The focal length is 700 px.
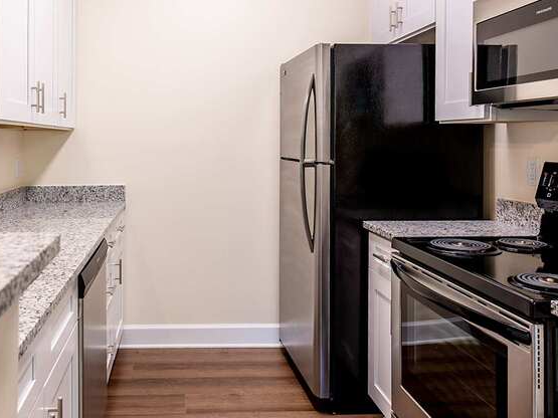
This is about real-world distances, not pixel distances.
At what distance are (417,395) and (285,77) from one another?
81.7 inches

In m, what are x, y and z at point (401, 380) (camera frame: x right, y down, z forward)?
(0.45, 0.63, 2.55)

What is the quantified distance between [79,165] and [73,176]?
0.07 metres

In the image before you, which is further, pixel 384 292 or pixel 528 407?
pixel 384 292

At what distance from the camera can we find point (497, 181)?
3.10 meters

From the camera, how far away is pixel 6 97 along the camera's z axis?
2299 mm

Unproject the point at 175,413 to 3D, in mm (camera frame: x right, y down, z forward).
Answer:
(-465, 919, 3141)

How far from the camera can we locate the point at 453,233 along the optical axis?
2.71 metres

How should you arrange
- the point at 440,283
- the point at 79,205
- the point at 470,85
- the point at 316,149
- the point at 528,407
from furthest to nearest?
the point at 79,205, the point at 316,149, the point at 470,85, the point at 440,283, the point at 528,407

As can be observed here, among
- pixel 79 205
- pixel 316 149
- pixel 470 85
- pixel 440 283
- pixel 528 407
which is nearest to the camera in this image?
pixel 528 407

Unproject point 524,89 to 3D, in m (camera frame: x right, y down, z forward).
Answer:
(0.76, -0.37, 2.15)

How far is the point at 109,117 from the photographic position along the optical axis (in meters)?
4.07

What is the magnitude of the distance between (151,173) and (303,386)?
5.03 ft

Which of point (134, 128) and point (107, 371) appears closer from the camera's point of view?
point (107, 371)

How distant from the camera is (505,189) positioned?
3034 mm

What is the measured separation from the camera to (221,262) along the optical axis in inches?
165

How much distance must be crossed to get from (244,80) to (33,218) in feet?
4.97

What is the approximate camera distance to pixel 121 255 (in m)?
3.84

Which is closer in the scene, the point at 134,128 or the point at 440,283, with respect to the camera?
the point at 440,283

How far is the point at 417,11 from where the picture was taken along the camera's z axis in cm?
321

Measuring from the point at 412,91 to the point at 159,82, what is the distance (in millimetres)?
1652

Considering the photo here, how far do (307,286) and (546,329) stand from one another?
5.97 ft

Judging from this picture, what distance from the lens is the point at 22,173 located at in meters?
3.98
